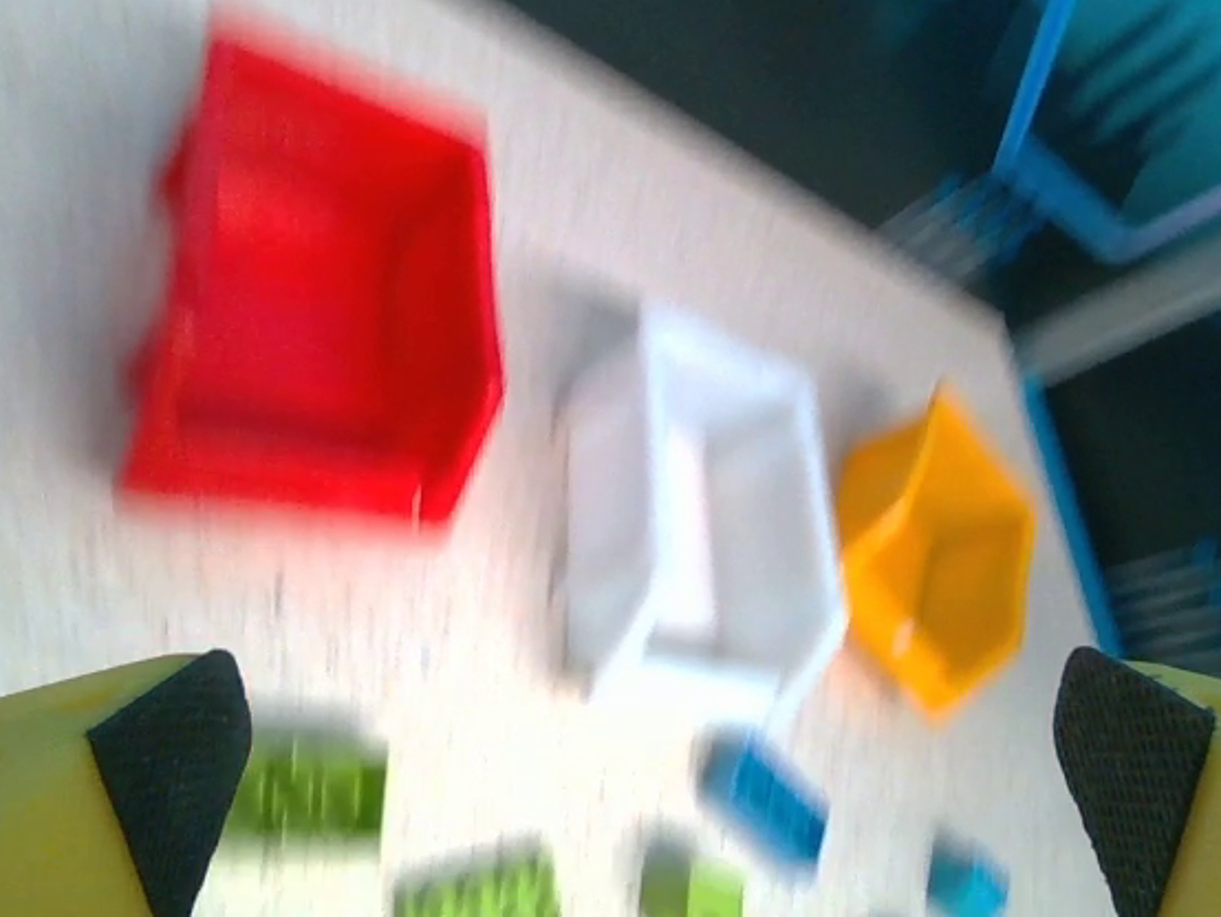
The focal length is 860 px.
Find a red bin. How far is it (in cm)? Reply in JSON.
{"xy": [320, 367], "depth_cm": 37.1}
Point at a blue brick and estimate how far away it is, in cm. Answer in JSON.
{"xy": [761, 796], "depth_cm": 40.8}
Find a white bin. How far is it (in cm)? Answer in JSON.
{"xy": [708, 607], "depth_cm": 46.2}
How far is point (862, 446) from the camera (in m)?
0.603
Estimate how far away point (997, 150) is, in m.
0.713
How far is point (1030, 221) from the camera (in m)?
0.792
